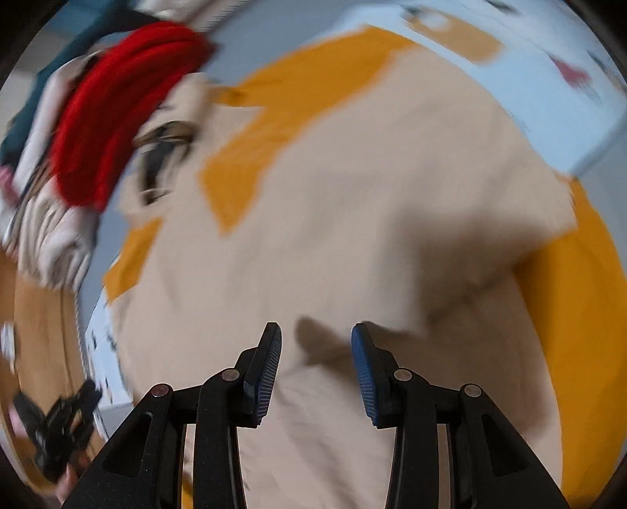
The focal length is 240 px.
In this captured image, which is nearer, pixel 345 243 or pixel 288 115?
pixel 345 243

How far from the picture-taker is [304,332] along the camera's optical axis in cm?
15.4

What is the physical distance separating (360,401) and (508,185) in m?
0.154

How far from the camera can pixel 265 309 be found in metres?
0.173

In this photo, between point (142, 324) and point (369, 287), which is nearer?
point (369, 287)

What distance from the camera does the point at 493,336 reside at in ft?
0.328

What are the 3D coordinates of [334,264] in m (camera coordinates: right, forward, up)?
(0.013, 0.150, 0.001)

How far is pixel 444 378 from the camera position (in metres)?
0.108

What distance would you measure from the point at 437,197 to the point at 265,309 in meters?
0.136

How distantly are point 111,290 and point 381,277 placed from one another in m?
0.415

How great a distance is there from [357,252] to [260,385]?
0.094m

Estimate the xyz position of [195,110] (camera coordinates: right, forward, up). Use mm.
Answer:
(-125, 195, 164)

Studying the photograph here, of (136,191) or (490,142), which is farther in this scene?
(136,191)

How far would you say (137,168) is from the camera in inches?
10.28

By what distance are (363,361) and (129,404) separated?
536 millimetres

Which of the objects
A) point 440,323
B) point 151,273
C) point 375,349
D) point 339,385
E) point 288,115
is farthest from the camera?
point 151,273

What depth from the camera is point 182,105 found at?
0.195m

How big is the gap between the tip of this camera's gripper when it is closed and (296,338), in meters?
0.031

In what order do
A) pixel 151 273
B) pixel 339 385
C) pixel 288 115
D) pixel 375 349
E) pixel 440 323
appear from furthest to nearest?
pixel 151 273, pixel 288 115, pixel 339 385, pixel 440 323, pixel 375 349

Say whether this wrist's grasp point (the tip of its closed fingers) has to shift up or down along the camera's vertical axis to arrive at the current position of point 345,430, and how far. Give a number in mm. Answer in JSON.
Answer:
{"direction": "down", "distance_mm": 68}

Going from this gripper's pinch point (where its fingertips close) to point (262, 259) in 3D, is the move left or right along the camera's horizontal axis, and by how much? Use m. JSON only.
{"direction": "left", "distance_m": 0.039}

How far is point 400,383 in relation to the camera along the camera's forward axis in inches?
2.82

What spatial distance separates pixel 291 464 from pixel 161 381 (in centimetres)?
20.0

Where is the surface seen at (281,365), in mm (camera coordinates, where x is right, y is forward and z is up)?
(-23, 158, -69)

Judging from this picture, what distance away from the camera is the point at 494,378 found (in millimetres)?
95

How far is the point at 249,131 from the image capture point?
187mm

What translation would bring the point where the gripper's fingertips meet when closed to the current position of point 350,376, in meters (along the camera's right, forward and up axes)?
(0.021, 0.005, -0.030)
